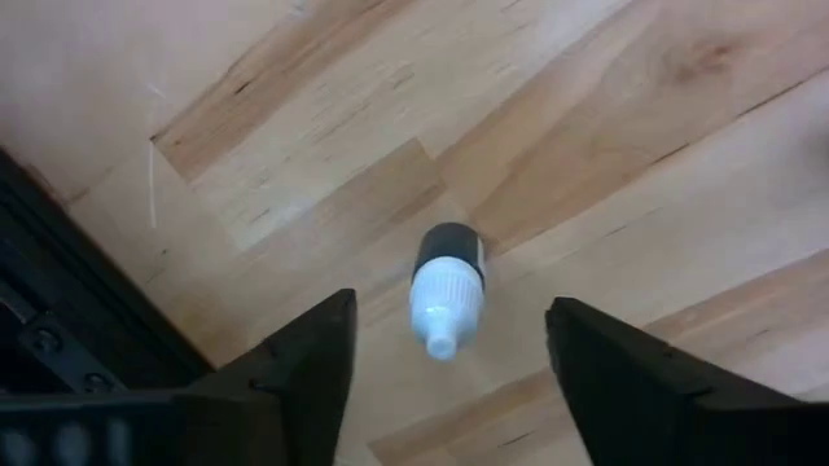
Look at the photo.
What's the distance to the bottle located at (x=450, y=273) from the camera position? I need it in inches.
That's 3.8 inches.
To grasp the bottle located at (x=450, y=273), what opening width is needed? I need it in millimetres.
Approximately 17 millimetres.
